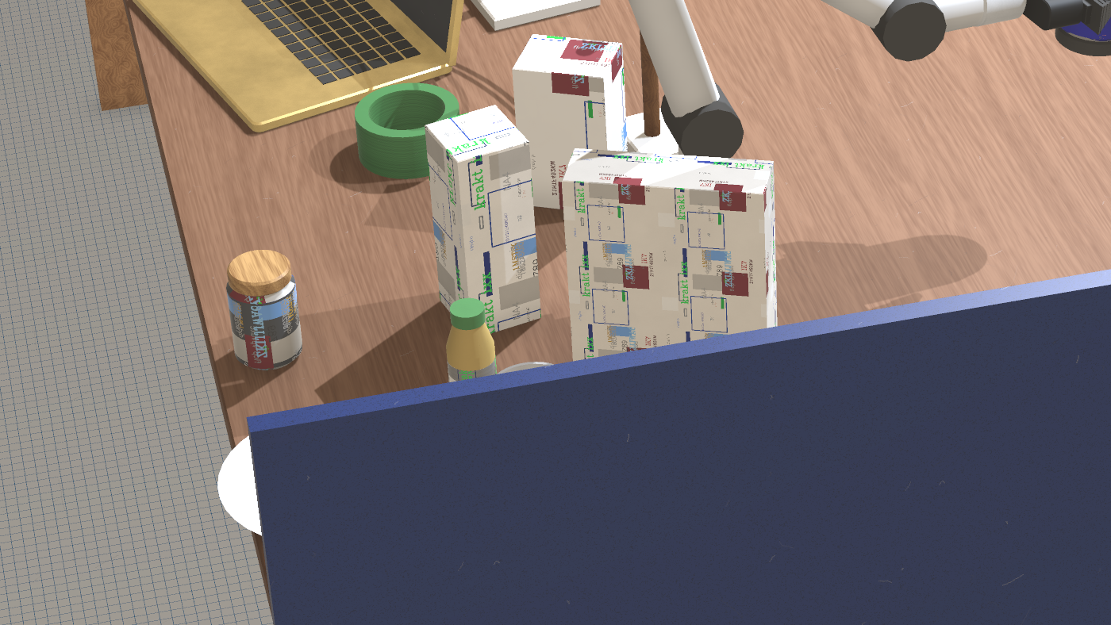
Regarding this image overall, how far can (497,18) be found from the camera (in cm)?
365.3

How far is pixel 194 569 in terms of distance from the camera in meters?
4.042

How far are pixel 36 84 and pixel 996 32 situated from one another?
5.962 ft

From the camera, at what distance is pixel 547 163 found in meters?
3.344

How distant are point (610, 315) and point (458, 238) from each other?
0.166 meters

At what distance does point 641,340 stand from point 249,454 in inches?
14.14

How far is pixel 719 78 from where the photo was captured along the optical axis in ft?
11.671

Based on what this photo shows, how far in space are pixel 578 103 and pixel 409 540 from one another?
28.21 inches

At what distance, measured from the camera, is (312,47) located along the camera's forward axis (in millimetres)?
3626

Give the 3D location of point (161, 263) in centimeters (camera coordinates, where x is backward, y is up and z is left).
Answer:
(-457.5, 6.4, 51.5)

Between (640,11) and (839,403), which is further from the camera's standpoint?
(640,11)

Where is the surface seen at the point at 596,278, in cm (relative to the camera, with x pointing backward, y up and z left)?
(-306.5, 3.0, -3.6)

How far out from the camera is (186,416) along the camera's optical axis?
4292 millimetres

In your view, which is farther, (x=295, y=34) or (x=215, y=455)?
(x=215, y=455)

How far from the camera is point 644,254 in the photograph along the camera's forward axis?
3.040 meters

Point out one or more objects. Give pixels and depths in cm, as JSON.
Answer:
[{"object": "jar", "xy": [263, 310], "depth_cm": 313.2}]

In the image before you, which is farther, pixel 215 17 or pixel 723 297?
pixel 215 17

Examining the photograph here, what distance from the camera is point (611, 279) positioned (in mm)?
3062
